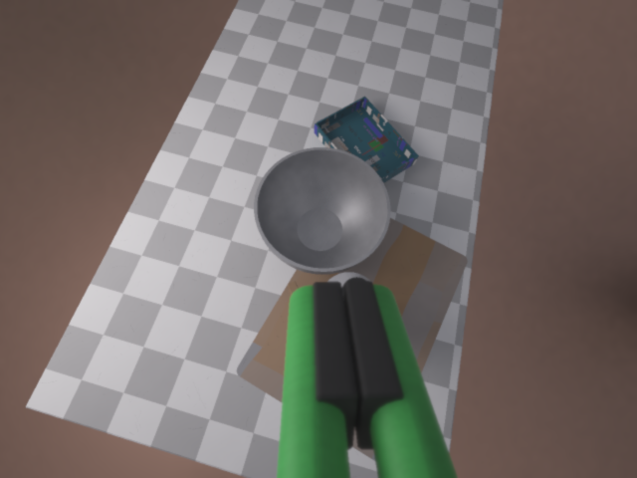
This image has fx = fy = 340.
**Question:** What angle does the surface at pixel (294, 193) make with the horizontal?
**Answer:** 48 degrees

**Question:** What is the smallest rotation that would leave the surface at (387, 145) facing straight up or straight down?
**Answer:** 1 degree

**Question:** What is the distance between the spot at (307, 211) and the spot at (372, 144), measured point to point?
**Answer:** 17 cm

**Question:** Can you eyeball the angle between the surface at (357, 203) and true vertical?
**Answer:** 40 degrees

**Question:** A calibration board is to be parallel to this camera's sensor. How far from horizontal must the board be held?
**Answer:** 20 degrees

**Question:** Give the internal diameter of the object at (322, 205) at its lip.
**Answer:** 17 cm

